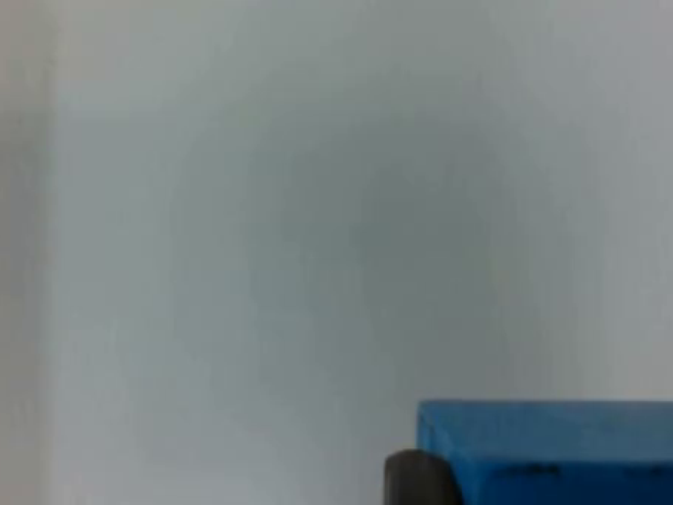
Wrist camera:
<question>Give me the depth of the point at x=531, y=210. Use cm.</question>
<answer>31.6</answer>
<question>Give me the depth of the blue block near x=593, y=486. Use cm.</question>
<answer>10.0</answer>
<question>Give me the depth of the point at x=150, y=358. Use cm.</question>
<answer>29.9</answer>
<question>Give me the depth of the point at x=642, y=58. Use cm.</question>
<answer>33.0</answer>
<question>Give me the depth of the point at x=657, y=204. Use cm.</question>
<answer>31.8</answer>
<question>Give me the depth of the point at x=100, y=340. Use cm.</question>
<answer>29.9</answer>
